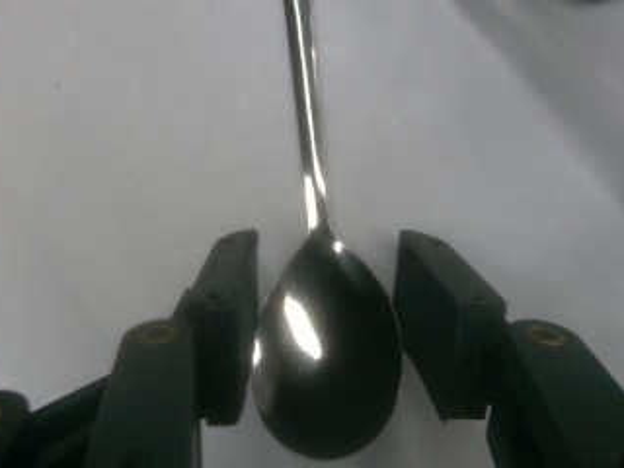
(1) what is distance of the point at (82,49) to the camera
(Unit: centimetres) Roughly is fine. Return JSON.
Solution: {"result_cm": 13}
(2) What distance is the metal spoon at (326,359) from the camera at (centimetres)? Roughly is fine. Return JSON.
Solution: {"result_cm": 8}
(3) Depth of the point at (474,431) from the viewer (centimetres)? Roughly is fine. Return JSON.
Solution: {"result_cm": 11}
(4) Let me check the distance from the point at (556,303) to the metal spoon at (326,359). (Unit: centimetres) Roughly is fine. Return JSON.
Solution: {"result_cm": 7}
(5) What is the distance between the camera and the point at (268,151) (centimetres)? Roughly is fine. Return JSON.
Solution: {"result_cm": 12}
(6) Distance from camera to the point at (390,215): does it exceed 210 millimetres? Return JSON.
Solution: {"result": false}
